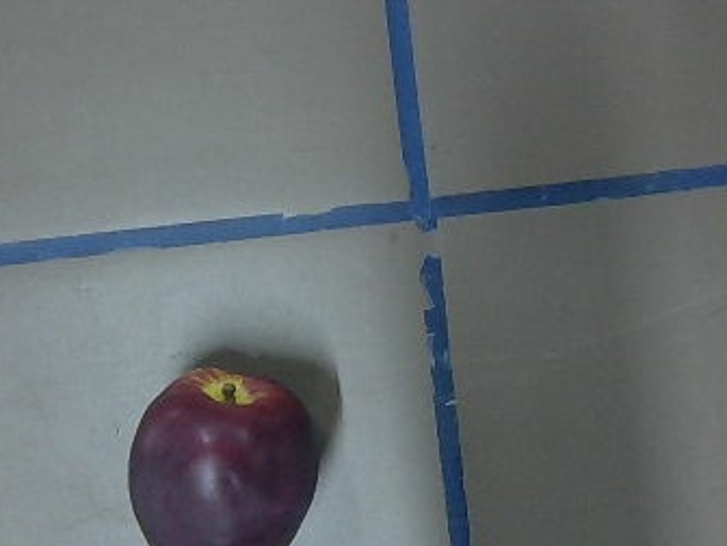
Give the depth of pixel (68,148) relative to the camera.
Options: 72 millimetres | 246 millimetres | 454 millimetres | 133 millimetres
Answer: 454 millimetres
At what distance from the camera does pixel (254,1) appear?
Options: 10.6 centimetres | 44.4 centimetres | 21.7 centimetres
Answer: 44.4 centimetres
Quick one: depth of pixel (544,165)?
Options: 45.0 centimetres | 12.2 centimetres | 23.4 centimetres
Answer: 45.0 centimetres
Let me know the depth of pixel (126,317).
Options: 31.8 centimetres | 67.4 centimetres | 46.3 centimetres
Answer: 46.3 centimetres
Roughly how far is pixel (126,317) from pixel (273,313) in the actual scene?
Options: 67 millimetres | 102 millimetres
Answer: 67 millimetres
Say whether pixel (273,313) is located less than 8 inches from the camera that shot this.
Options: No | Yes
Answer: No
